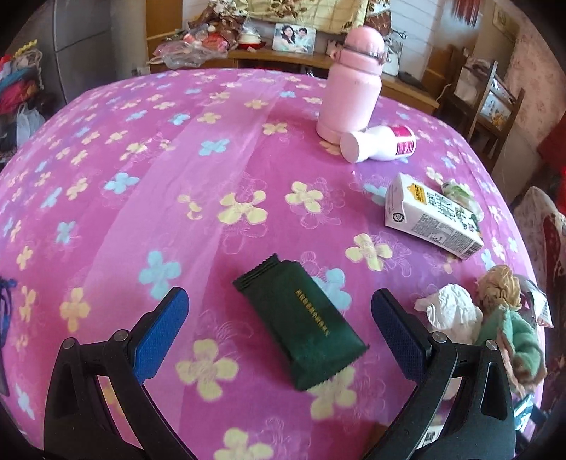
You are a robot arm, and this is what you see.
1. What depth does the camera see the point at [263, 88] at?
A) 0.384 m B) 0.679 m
A
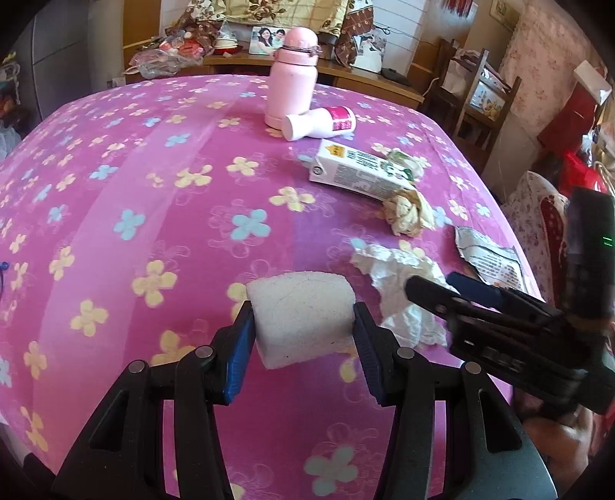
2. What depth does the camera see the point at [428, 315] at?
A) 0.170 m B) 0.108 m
A
